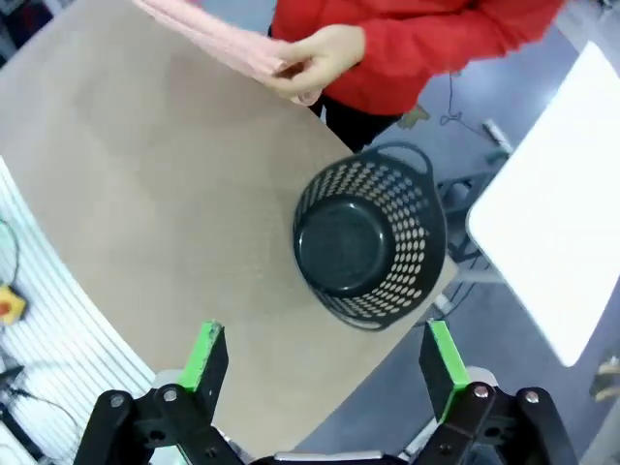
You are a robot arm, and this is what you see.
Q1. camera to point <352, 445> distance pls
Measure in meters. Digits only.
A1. 1.567

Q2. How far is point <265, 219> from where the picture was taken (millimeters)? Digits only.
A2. 678

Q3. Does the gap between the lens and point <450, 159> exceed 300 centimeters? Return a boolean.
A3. false

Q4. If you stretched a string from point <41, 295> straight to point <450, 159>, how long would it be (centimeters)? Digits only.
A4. 189.8

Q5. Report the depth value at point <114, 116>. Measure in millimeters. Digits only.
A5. 644

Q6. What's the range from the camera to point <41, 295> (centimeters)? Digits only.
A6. 70.8

